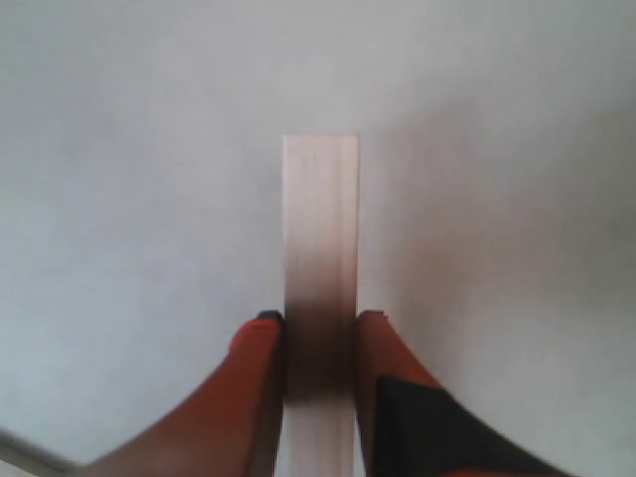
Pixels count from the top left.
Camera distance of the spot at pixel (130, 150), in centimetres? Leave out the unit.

15.9

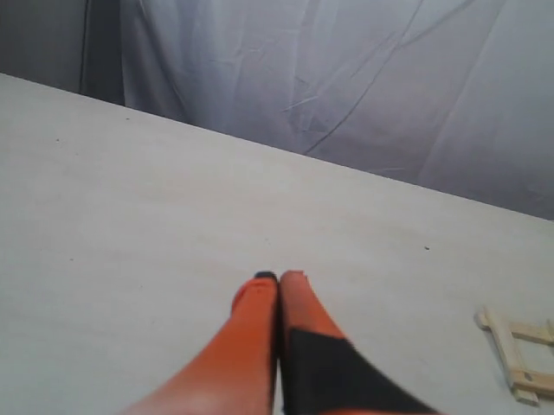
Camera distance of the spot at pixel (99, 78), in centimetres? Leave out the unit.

99.4

